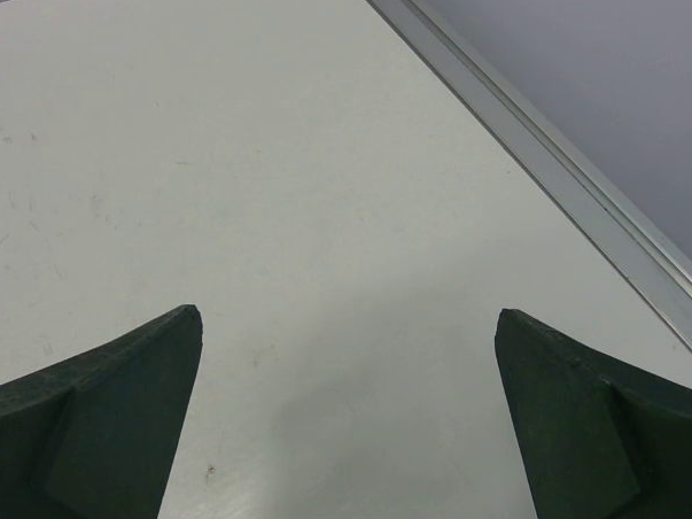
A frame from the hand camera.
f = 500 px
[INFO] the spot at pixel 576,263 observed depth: 262mm
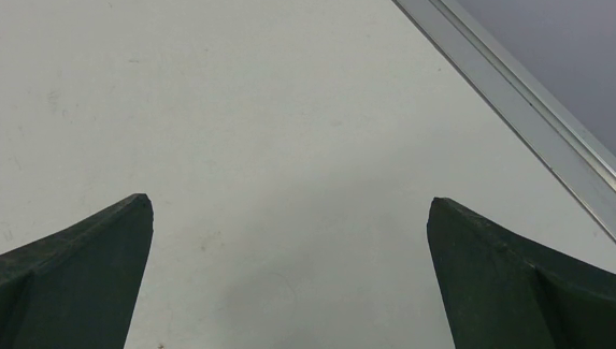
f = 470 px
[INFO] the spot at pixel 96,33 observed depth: 311mm
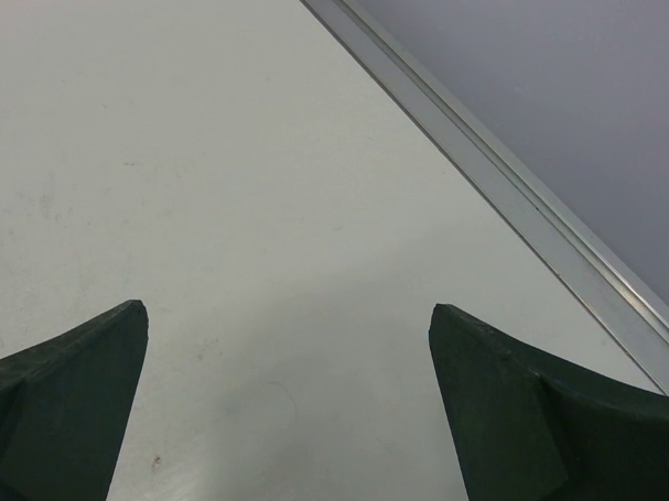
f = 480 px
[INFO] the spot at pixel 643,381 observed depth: 240mm
